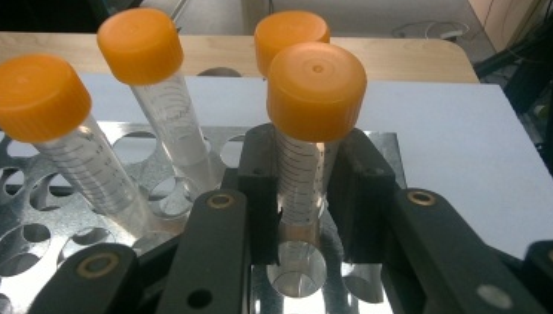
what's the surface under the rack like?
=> It's a flat white surface with a light wood-colored strip along the far side.
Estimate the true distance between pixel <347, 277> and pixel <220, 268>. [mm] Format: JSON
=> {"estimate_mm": 45}
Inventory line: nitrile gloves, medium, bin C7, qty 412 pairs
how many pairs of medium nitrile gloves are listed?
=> 412 pairs
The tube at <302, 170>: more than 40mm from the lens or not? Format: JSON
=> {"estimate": true}
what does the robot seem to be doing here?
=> The gripper seems to be picking up a capped tube from a metal rack or placing it there.
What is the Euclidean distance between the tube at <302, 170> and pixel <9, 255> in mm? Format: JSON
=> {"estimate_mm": 104}
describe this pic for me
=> A black gripper has its fingers around a clear tube with an orange cap, with three more such tubes nearby and a shiny metal rack with round holes below.
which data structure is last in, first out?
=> a stack
